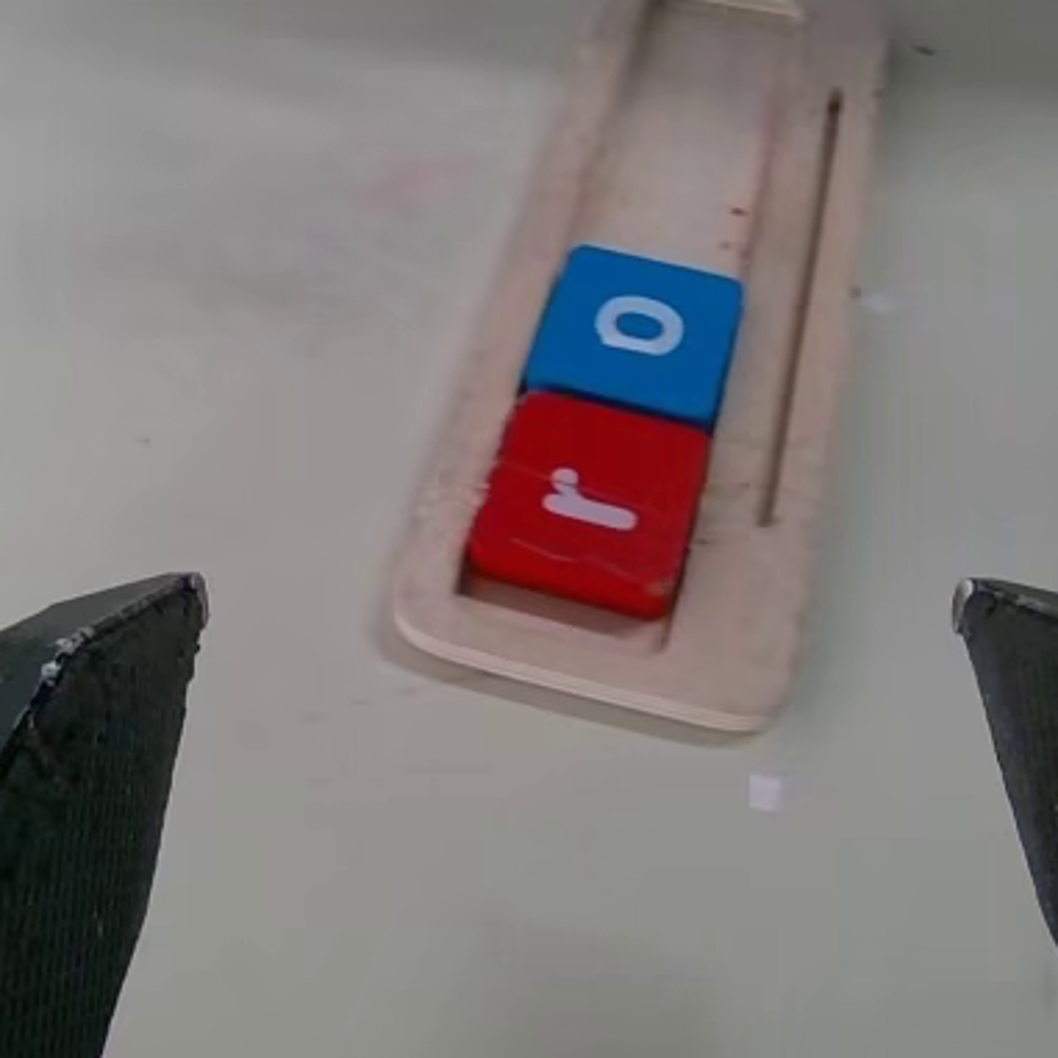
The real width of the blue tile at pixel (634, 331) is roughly 3.0 centimetres.
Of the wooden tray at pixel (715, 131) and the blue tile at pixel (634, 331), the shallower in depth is the blue tile.
